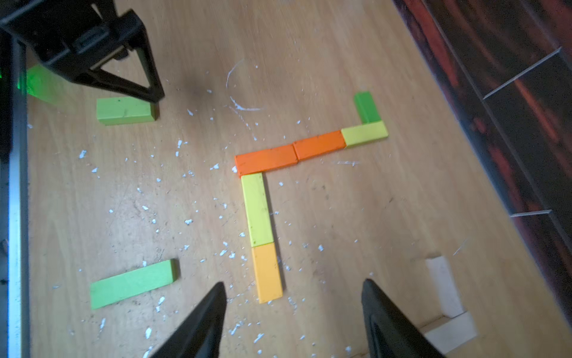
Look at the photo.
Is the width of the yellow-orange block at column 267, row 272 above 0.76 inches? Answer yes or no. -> Yes.
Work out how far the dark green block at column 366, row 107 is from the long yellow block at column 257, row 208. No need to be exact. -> The 3D distance between the dark green block at column 366, row 107 and the long yellow block at column 257, row 208 comes to 10 inches.
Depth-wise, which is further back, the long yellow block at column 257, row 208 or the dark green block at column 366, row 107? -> Between the long yellow block at column 257, row 208 and the dark green block at column 366, row 107, the more distant from the lens is the dark green block.
